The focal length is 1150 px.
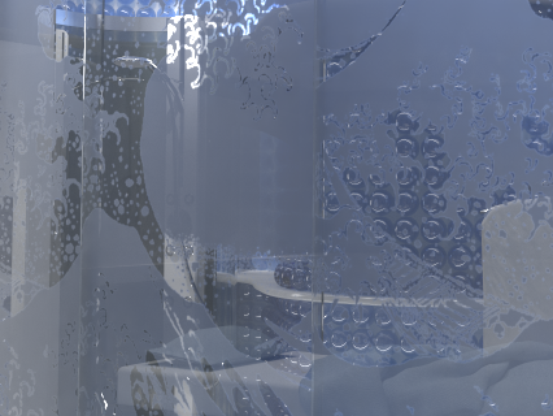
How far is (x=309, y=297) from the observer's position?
3917 mm

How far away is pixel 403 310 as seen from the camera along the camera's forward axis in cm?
369

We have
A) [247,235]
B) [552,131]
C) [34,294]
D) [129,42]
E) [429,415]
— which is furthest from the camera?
[34,294]

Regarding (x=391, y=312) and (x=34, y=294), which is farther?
(x=34, y=294)

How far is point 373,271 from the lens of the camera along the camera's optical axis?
3.75 metres

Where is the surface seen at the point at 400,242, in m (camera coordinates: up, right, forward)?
(-0.11, 0.40, 3.69)

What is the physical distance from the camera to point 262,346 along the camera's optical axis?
158 inches

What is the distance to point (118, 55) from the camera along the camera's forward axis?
14.4 feet

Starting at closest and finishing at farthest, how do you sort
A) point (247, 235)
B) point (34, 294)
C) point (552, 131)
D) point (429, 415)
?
point (552, 131)
point (429, 415)
point (247, 235)
point (34, 294)

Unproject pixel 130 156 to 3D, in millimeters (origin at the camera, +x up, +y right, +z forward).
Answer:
(194, -545, 4360)

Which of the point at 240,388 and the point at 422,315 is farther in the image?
the point at 240,388

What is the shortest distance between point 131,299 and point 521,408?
1.57m

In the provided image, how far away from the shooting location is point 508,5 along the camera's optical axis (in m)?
3.48

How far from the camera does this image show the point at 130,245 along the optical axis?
4359 mm

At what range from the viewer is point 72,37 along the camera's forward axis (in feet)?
15.0

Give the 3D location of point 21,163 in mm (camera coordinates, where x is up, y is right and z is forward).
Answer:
(183, -1023, 4715)

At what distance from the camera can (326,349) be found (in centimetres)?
385

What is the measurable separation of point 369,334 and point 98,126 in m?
1.40

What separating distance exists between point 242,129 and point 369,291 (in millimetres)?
763

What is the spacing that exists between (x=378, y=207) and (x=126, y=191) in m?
1.09

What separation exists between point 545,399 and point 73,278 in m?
1.97

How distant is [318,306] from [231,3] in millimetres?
1123

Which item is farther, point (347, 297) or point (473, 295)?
point (347, 297)
